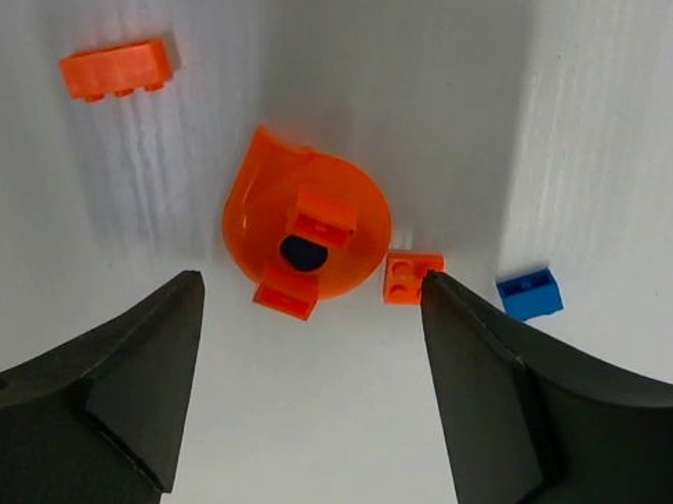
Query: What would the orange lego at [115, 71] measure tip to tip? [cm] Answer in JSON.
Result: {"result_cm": 2.5}
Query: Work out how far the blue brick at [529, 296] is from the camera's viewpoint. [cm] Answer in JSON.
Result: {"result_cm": 15.5}
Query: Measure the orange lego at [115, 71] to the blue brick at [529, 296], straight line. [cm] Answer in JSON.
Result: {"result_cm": 12.6}
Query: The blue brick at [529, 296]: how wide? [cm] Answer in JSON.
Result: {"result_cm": 1.6}
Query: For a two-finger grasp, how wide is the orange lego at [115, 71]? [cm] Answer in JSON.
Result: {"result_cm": 1.2}
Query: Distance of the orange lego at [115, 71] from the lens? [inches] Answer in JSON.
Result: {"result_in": 5.1}
